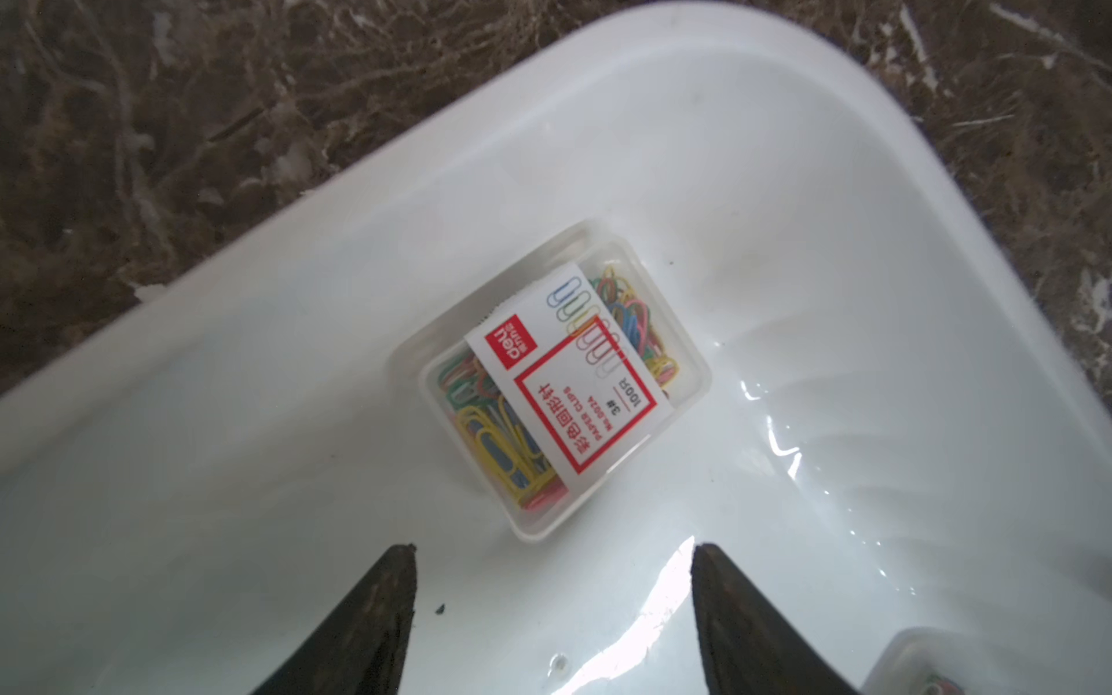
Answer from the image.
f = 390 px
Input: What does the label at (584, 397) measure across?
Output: Around 3.5 cm, I'd say.
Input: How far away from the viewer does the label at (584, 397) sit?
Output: Approximately 10.2 cm.
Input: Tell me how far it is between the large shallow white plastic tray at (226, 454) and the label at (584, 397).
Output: 9.7 cm or so.
